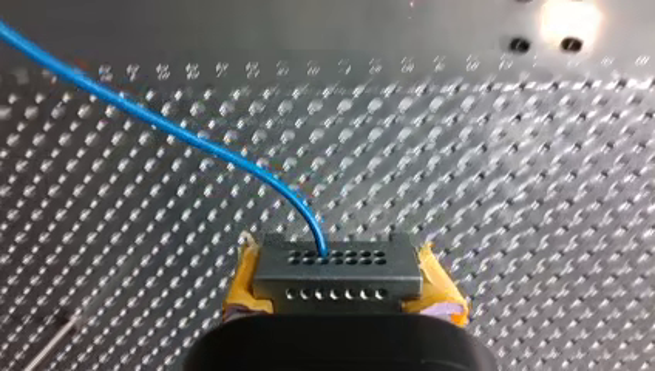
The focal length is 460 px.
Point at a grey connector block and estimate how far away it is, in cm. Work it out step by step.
Pixel: (339, 288)
Endpoints: (254, 273), (419, 273)
Span in pixels = 419 − 254 = 165 px
Real span ≈ 4.3 cm
Distance = focal length × real span ÷ span in pixels = 460 × 4.3 ÷ 165 = 12.0 cm
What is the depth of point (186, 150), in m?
0.328
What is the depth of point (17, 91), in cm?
32.1
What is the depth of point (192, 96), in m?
0.312
